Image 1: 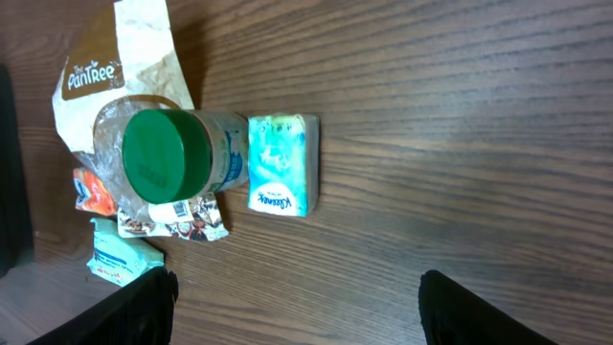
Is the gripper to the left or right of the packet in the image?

right

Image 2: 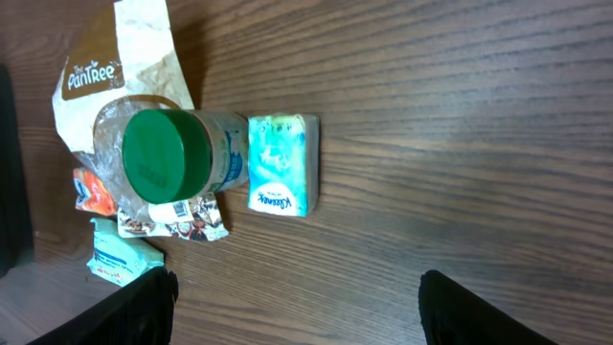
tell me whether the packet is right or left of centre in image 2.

left

